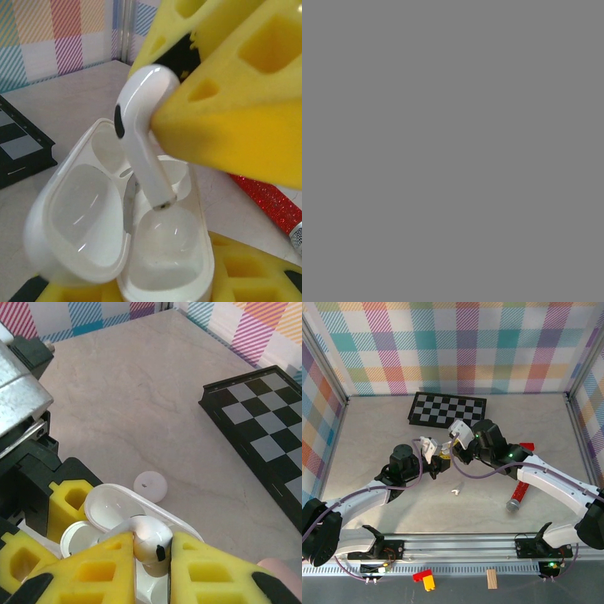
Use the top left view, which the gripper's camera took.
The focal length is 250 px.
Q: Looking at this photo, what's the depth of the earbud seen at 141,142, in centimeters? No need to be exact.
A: 5
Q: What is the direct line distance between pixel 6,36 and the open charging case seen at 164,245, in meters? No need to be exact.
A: 0.60
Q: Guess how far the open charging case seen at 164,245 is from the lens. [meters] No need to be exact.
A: 0.06
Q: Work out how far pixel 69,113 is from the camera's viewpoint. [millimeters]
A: 506
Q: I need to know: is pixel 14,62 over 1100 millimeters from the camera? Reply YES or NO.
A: NO
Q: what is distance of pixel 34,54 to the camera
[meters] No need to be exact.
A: 0.58
